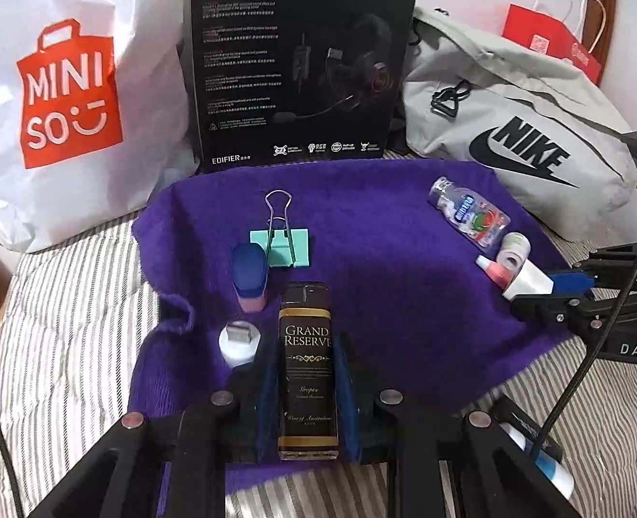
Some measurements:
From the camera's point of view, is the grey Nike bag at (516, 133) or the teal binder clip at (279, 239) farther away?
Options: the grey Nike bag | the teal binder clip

the grey Nike bag

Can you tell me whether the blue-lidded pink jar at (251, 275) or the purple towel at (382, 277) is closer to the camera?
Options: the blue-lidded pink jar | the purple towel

the blue-lidded pink jar

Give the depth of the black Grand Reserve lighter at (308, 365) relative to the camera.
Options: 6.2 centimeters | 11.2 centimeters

11.2 centimeters

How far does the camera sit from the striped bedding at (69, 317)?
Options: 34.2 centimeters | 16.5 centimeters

16.5 centimeters

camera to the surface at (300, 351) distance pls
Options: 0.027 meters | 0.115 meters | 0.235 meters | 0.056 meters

0.115 meters

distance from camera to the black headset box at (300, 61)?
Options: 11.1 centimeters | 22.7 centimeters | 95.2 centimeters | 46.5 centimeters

22.7 centimeters

